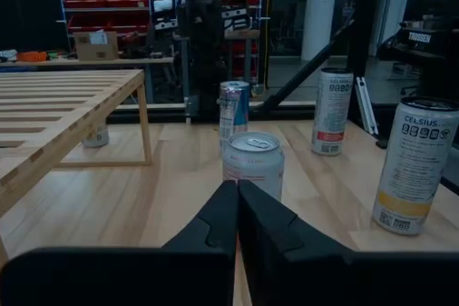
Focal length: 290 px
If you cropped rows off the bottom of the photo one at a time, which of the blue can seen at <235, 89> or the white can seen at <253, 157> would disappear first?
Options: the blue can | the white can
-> the white can
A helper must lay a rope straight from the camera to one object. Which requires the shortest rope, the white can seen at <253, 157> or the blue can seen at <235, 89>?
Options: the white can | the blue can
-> the white can
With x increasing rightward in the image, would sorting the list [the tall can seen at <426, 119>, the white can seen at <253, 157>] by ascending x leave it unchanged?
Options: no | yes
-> no
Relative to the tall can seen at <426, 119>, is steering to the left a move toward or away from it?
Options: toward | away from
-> away from
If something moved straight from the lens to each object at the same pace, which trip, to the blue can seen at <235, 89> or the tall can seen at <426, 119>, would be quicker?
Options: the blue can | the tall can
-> the tall can
